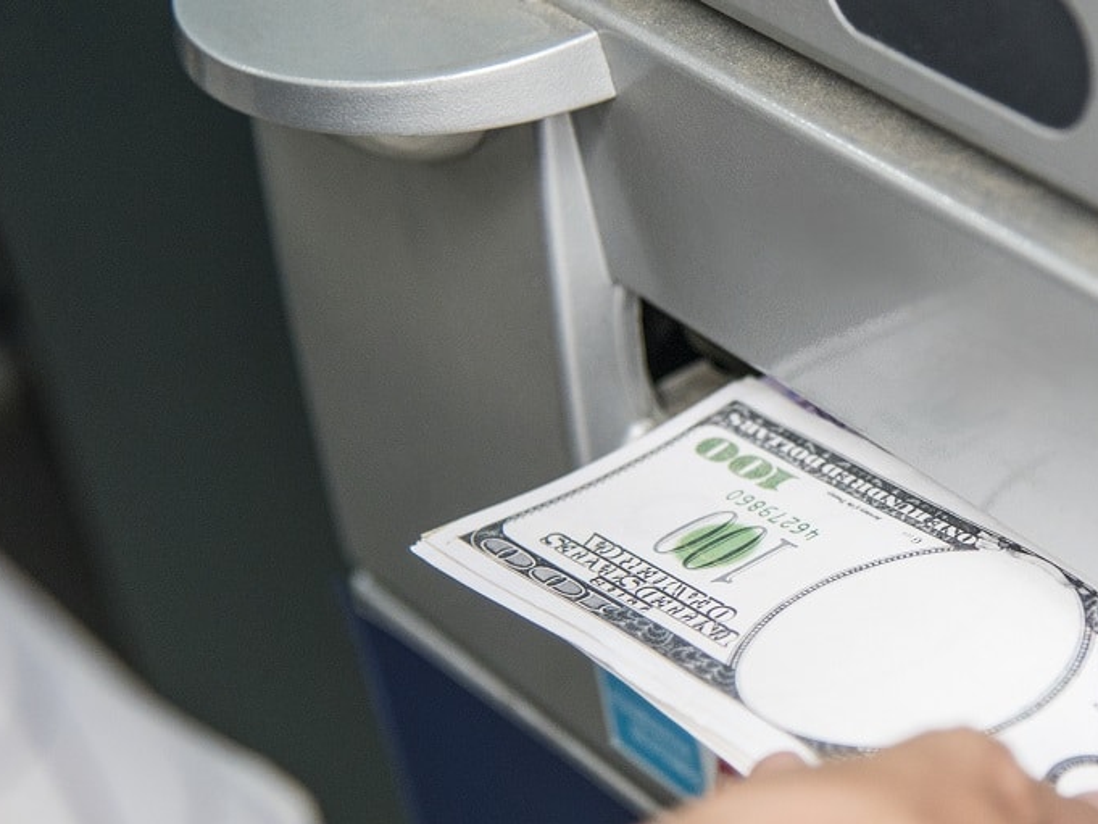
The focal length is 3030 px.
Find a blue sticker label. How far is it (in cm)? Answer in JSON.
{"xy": [653, 740], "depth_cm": 58.4}
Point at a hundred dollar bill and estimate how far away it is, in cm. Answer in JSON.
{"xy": [866, 620], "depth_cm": 51.9}
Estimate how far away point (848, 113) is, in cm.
49.1
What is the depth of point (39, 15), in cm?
69.9
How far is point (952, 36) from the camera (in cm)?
46.7
